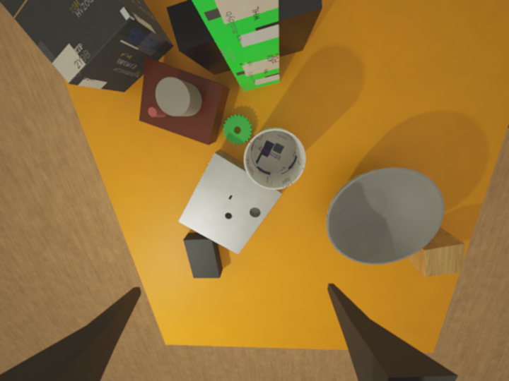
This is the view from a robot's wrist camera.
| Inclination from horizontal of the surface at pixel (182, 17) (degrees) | 0 |
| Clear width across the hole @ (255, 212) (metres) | 0.018 |
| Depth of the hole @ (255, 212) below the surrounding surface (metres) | 0.016 |
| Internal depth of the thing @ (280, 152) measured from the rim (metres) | 0.070 |
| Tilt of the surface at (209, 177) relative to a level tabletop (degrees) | 0 |
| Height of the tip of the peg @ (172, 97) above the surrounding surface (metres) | 0.040 |
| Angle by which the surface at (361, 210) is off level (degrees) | 0 |
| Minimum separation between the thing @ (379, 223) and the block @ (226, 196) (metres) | 0.071 |
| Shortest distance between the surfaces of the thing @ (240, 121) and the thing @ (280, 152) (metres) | 0.006 |
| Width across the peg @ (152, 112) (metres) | 0.011 |
